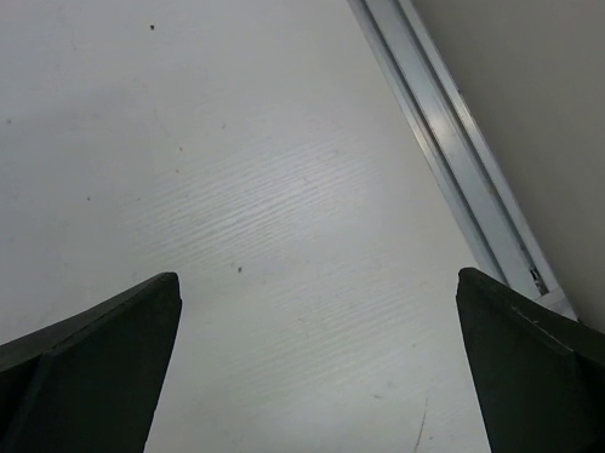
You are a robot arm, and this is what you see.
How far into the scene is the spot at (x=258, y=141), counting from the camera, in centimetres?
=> 37.3
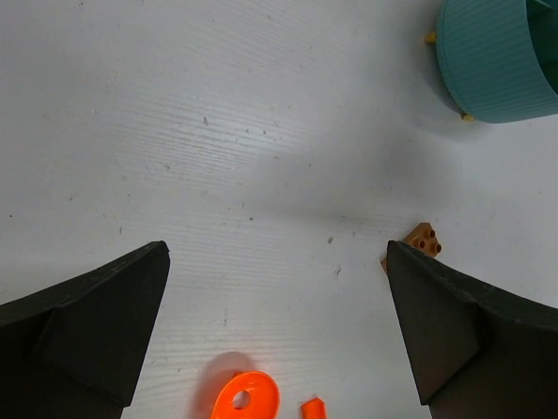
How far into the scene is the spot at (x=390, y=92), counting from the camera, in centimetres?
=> 32.3
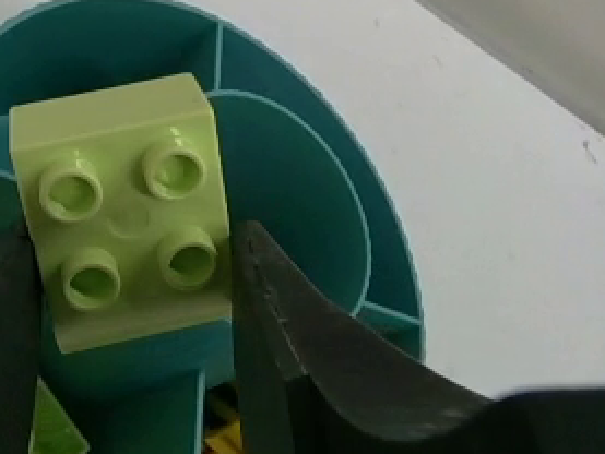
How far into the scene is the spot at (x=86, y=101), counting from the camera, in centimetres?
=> 13.7
